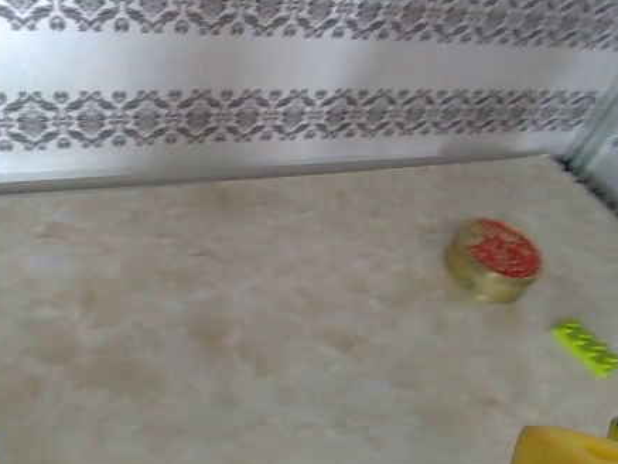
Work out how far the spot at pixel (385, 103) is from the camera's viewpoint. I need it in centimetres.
The distance between the lens and the spot at pixel (385, 103) is 73.1 centimetres.
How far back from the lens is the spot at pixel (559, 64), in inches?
Seen from the camera, the spot at pixel (559, 64) lies at a depth of 31.8 inches.
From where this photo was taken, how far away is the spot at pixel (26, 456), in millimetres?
Measured from the camera, the spot at pixel (26, 456) is 380 millimetres away.
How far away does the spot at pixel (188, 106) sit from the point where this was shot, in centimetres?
In camera coordinates, the spot at pixel (188, 106) has a depth of 61.7 centimetres.
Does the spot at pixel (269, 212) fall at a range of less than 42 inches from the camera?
yes
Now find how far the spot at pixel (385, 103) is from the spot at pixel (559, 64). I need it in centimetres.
The spot at pixel (385, 103) lies at a distance from the spot at pixel (559, 64) of about 26.5 centimetres.
